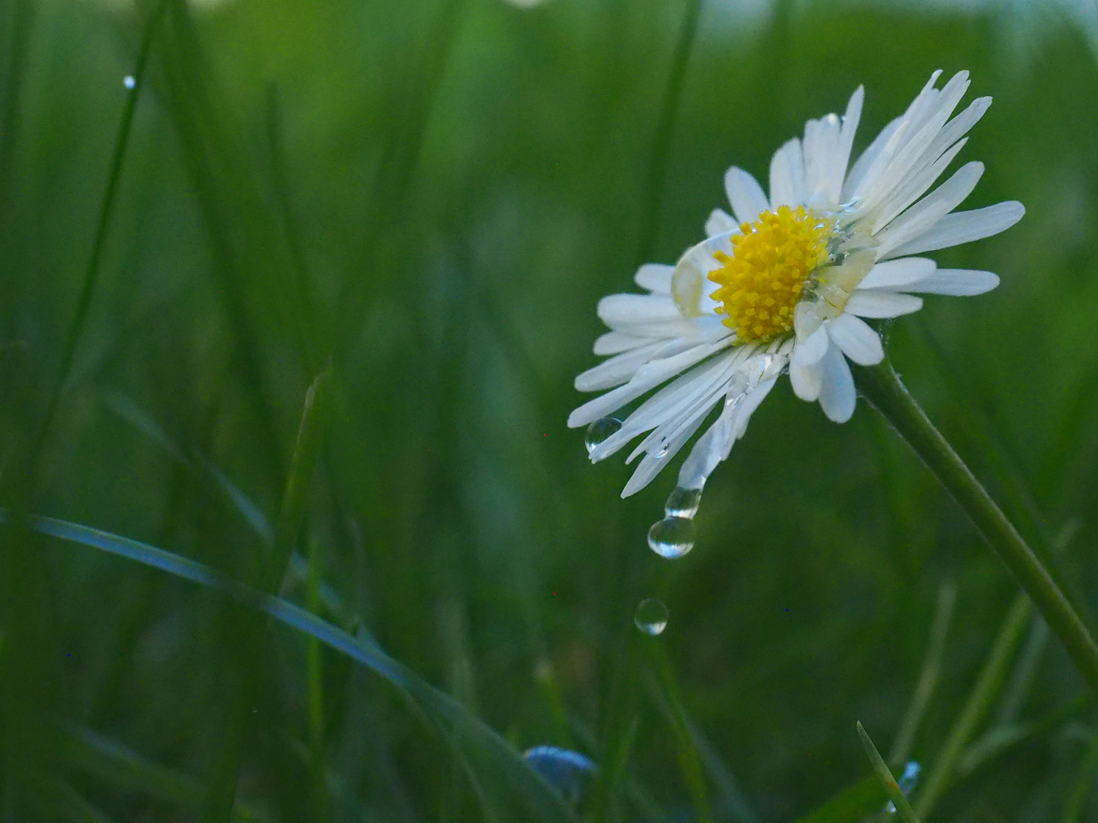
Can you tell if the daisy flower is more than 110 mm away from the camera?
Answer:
No.
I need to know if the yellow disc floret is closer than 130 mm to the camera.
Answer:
Yes.
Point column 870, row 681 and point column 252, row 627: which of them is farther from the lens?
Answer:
point column 870, row 681
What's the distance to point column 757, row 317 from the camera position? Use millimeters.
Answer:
73
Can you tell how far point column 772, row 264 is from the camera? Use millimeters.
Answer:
72
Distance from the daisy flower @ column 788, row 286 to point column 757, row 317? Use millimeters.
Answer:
2
